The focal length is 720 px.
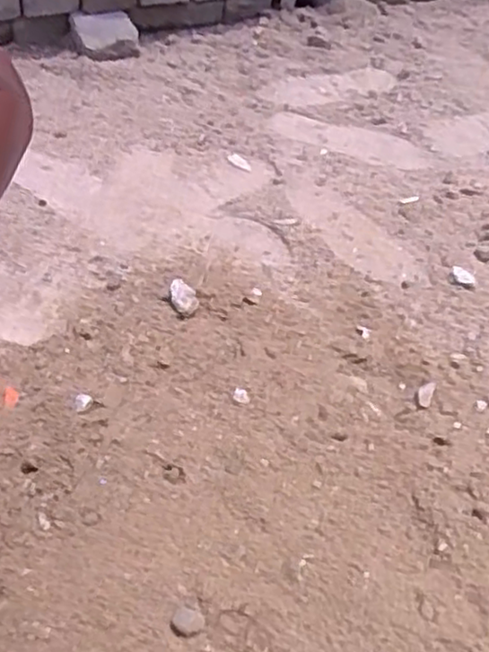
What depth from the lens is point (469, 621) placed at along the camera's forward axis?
68.7cm

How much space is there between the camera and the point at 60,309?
872mm

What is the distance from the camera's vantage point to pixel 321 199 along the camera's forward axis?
107.5 centimetres

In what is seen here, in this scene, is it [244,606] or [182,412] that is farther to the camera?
[182,412]

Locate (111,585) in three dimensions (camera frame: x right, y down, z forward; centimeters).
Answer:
(-12.1, 23.5, 65.7)

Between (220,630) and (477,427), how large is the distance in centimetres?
37.1

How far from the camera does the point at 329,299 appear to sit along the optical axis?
93.7cm

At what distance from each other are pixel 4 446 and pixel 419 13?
48.62 inches

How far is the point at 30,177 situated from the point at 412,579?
737 mm

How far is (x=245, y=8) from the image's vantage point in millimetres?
1364

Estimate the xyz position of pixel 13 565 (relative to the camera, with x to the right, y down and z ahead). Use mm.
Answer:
(-212, 219, 656)

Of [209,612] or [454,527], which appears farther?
[454,527]

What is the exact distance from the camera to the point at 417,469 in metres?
0.781

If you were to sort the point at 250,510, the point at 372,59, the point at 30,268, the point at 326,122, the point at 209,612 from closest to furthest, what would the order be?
the point at 209,612
the point at 250,510
the point at 30,268
the point at 326,122
the point at 372,59

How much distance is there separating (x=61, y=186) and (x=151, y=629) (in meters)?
0.640

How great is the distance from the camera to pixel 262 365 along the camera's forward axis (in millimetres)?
851

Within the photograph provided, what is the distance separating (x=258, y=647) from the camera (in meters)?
0.644

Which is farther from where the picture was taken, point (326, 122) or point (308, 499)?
point (326, 122)

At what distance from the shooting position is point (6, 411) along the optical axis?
0.776 metres

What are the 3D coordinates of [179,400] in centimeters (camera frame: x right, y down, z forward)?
(-7.3, 8.2, 79.8)

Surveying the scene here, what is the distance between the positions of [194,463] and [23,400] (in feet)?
0.666

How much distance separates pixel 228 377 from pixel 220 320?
0.306 ft

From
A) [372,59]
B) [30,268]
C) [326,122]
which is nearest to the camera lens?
[30,268]
